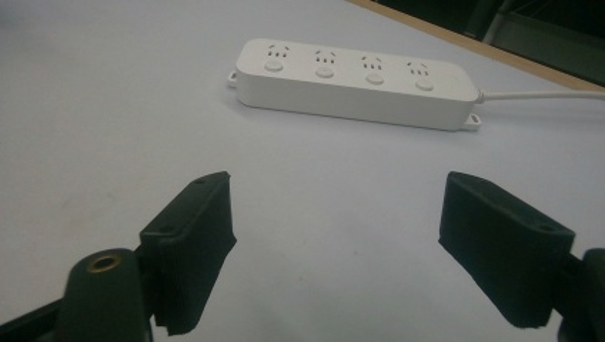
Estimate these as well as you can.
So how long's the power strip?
194 mm.
